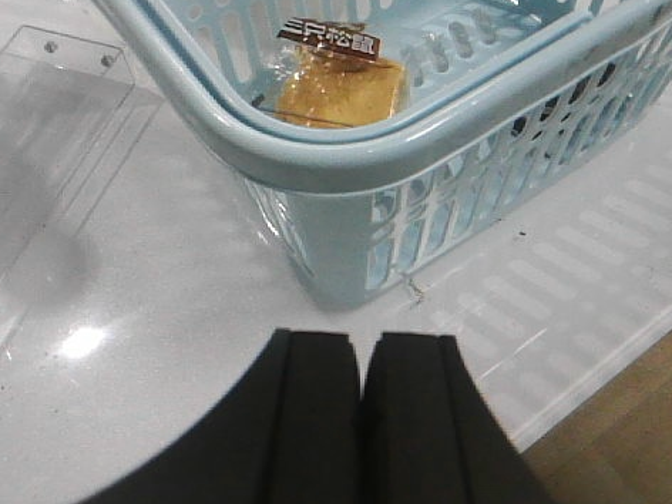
Nearer to camera: the spot at pixel (528, 313), or the spot at pixel (669, 373)? Answer: the spot at pixel (528, 313)
Determine the distance from the spot at pixel (91, 422) to the spot at pixel (669, 373). Answer: roughly 1048 millimetres
Say the depth of the spot at pixel (76, 415). Answer: roughly 381 millimetres
Tell me how far into the scene the spot at pixel (605, 175) sits, measured from the camera. Answer: roughly 436 millimetres
Not the pixel distance, the real one: how far is the spot at pixel (605, 175) from the spot at pixel (76, 415)? Answer: roughly 340 millimetres
